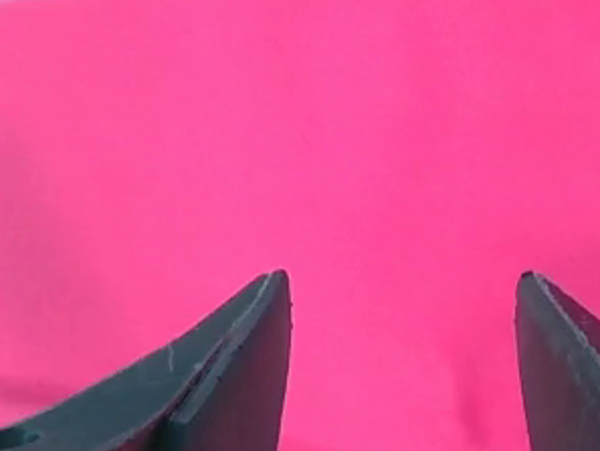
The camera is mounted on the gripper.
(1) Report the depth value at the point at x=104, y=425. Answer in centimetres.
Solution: approximately 8.1 centimetres
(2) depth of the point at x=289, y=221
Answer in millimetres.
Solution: approximately 348 millimetres
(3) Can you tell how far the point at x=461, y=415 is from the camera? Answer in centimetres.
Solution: approximately 32.1 centimetres
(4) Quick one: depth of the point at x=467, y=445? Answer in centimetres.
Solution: approximately 32.2 centimetres
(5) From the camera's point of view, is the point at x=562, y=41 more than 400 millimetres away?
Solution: no
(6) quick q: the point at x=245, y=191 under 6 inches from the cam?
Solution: no
